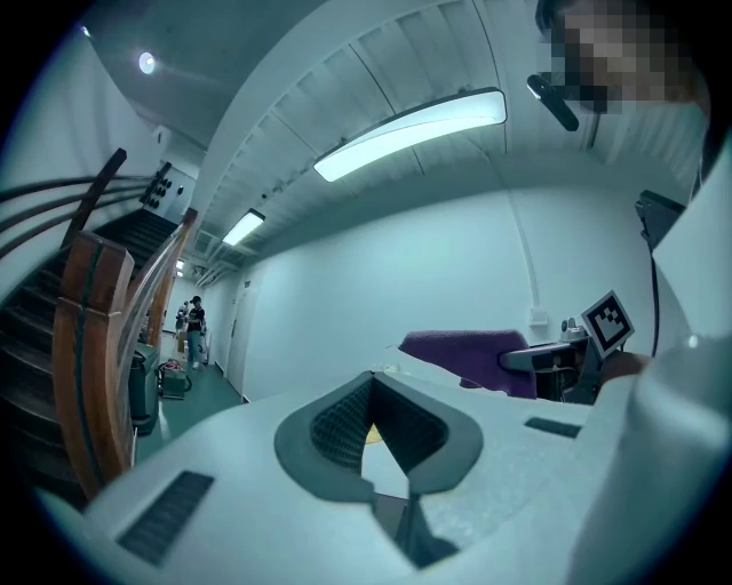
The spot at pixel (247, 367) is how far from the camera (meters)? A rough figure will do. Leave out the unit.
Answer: 2.0
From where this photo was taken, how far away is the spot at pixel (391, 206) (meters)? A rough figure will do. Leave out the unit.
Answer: 1.4
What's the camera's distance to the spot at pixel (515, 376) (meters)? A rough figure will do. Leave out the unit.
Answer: 0.2
